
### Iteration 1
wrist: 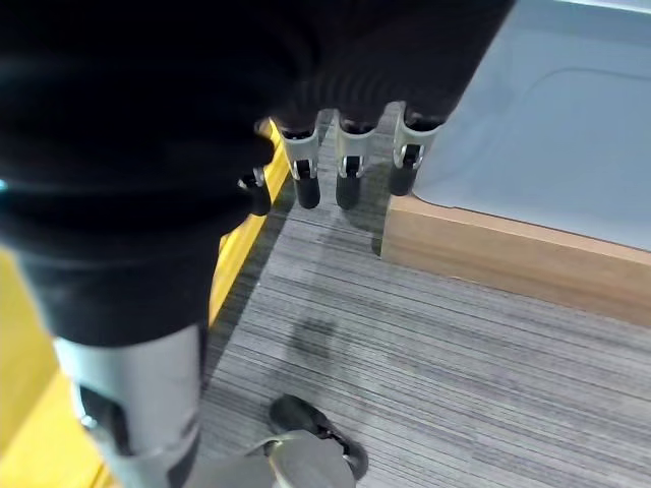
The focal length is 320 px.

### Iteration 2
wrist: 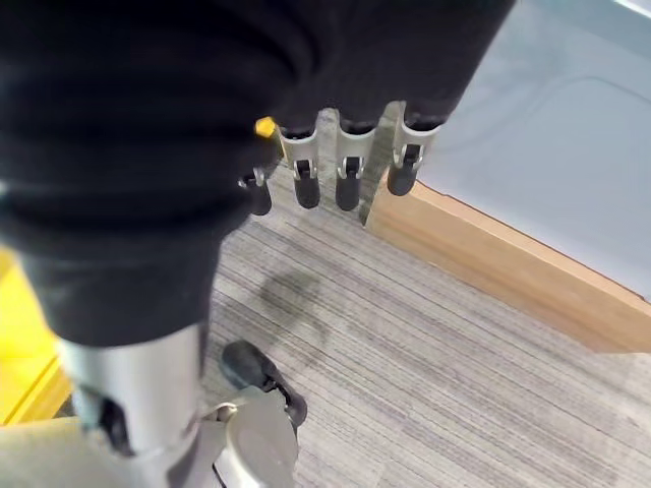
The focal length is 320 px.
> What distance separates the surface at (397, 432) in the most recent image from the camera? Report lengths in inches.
21 inches

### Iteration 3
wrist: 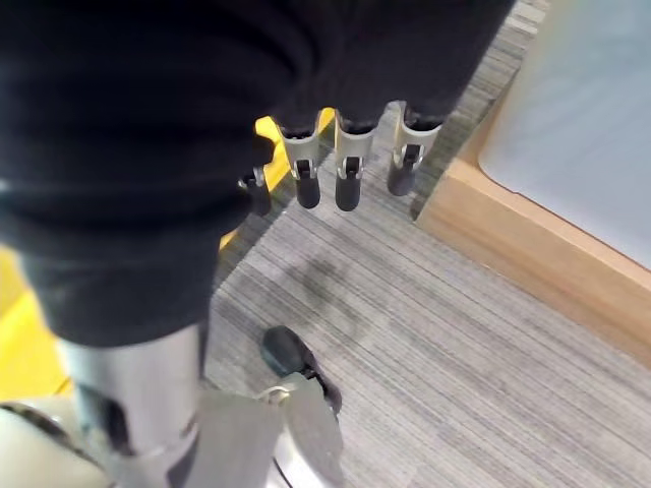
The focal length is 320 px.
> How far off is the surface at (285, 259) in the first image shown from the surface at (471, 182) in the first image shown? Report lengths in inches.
15 inches
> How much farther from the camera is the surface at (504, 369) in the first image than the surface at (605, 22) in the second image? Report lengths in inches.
12 inches
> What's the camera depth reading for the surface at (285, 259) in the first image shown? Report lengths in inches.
27 inches
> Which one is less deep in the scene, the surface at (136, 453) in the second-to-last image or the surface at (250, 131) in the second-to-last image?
The surface at (250, 131) in the second-to-last image
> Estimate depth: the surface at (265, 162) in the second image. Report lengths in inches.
3 inches
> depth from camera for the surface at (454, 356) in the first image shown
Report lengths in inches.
22 inches
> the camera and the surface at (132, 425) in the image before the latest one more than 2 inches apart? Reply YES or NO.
YES
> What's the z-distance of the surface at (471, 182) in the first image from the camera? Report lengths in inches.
19 inches
